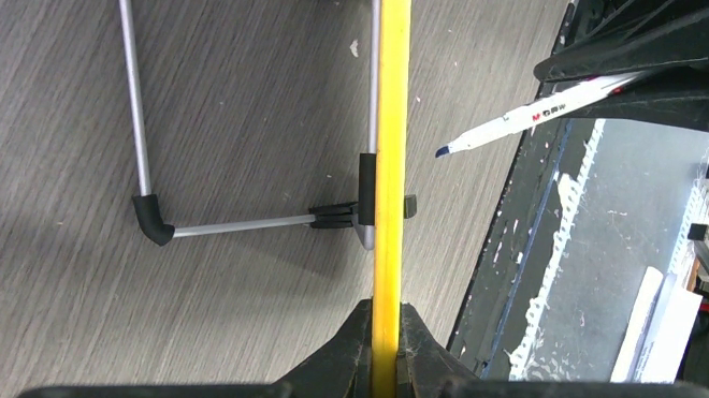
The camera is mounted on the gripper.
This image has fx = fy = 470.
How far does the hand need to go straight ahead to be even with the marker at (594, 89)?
3.9 inches from the fingertips.
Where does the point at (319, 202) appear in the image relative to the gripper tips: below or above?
The point at (319, 202) appears above the gripper tips in the image.
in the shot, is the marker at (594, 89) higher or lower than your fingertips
In the shot, the marker at (594, 89) appears higher than the fingertips.
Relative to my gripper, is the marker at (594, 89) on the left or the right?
Right.
